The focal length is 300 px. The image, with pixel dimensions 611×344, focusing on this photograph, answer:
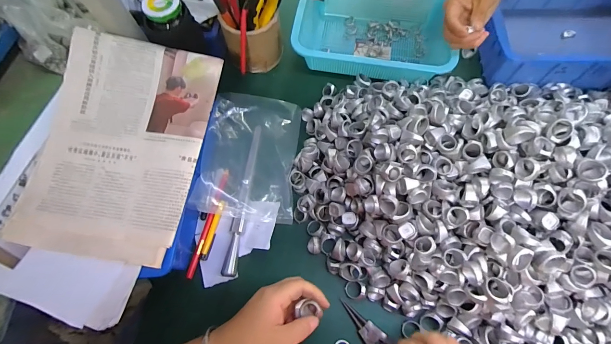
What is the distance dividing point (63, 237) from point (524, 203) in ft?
1.828

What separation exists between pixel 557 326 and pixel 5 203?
0.706 metres

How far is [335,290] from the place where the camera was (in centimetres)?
41.3

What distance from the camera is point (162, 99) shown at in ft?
1.354

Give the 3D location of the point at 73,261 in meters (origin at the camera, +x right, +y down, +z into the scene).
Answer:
(-0.278, 0.107, 0.363)

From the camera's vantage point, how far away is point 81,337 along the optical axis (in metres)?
0.343

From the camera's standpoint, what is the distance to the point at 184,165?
378 mm

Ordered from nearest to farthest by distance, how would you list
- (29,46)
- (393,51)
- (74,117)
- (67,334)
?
(67,334), (74,117), (393,51), (29,46)

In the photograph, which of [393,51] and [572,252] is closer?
[572,252]

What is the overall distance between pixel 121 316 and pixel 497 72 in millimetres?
636

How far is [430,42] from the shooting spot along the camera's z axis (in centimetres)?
56.0

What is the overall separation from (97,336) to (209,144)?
10.70 inches

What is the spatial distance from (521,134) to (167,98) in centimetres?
45.7

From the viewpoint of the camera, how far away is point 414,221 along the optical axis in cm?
39.6

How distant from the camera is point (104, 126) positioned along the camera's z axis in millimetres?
404

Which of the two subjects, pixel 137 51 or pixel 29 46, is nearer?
pixel 137 51

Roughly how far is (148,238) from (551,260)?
0.467 metres

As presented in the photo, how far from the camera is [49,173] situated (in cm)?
39.4

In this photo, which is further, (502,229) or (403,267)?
(403,267)

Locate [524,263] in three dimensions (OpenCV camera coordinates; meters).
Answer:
(0.250, 0.104, 0.347)

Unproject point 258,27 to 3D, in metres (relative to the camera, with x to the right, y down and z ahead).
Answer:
(-0.074, -0.229, 0.481)

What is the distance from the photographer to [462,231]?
0.380 meters

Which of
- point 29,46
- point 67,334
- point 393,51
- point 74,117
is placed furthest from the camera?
point 29,46
